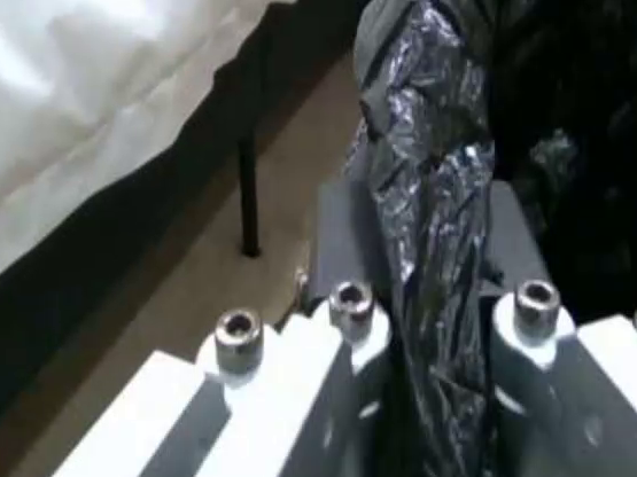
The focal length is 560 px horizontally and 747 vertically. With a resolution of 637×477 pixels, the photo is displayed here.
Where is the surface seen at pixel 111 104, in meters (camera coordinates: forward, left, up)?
(0.401, 0.146, 0.072)

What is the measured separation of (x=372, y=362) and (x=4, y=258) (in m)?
0.34

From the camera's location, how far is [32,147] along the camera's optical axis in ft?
1.15

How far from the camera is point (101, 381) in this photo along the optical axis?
75.3 cm

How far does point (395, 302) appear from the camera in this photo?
0.10 m

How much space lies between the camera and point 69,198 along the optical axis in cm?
39.7

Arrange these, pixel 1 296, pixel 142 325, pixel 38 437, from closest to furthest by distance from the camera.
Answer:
pixel 1 296
pixel 38 437
pixel 142 325

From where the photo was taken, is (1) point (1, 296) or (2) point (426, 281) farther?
(1) point (1, 296)

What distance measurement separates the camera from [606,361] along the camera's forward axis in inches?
2.91

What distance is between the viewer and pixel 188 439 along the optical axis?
0.08 metres

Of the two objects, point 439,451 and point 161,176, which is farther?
point 161,176

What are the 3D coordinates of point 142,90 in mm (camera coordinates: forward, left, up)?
(424, 132, 85)

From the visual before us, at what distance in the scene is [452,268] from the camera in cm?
9.5

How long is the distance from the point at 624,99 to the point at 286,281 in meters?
0.72

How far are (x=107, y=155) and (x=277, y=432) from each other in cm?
37.7

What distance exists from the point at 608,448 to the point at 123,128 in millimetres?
401

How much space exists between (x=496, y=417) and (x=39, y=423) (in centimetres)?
73.0

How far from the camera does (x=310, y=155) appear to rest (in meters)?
1.12

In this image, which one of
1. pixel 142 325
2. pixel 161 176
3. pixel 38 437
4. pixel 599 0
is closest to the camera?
pixel 599 0

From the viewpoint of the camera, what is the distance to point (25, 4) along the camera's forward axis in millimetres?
324

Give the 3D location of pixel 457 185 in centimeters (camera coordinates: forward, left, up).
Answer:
(10.1, -2.6, 0.7)

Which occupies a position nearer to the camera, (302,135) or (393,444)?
(393,444)

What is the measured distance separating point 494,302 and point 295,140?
3.543 feet
